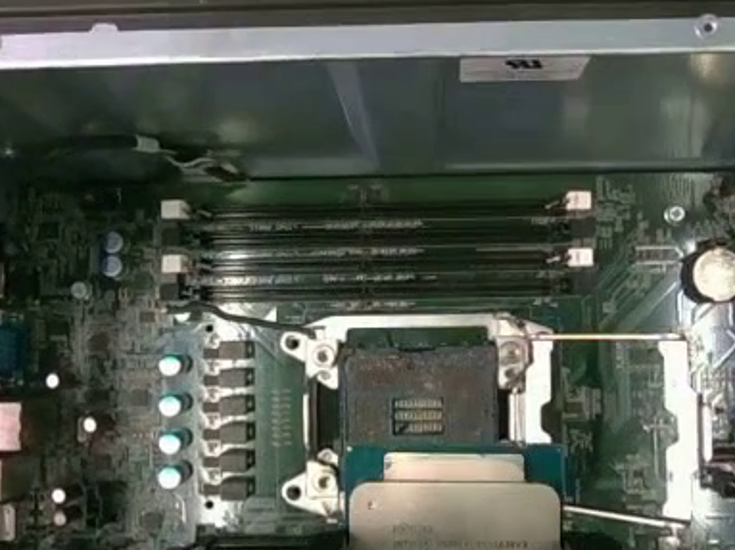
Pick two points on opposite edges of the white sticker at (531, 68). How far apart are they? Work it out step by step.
True size ≈ 3.0 cm
Endpoints: (461, 68), (584, 68)
Size in pixels = 584 - 461 = 123 px
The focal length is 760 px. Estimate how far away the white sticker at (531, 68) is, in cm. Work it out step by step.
Depth = focal length · true size / size in pixels = 760 · 3.0 / 123 = 18.5 cm
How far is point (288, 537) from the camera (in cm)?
28.2
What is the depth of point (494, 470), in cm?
15.7
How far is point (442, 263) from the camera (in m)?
0.289
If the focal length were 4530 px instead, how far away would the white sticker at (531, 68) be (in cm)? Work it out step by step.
Depth = focal length · true size / size in pixels = 4530 · 3.0 / 123 = 110.5 cm
